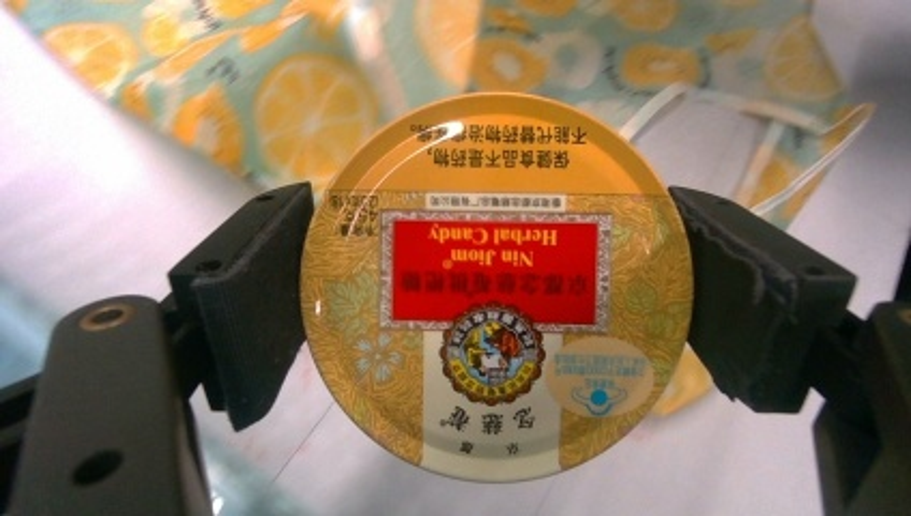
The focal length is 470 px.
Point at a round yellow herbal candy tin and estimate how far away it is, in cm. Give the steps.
Pixel: (497, 276)
Edges: (301, 288), (690, 288)
Apparent size = 690 - 301 = 389 px
True size ≈ 6.6 cm
Depth = focal length · true size / apparent size = 470 · 6.6 / 389 = 8.0 cm
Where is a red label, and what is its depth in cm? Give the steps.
Pixel: (467, 263)
Edges: (391, 270), (595, 273)
Apparent size = √((595 - 391)² + (273 - 270)²) = 204 px
True size ≈ 3.4 cm
Depth = focal length · true size / apparent size = 470 · 3.4 / 204 = 7.8 cm
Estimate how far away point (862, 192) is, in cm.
26.6
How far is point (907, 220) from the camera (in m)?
0.261
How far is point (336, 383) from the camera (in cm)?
7.9
